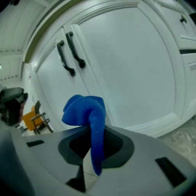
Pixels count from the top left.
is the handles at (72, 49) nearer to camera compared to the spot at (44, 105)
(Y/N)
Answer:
Y
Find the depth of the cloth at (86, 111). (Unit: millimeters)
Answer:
Around 87 mm
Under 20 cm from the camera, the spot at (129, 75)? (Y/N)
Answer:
Y
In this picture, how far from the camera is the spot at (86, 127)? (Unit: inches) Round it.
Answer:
Around 3 in
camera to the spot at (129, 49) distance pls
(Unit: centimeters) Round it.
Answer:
Around 9 cm
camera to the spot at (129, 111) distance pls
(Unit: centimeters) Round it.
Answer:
Around 14 cm
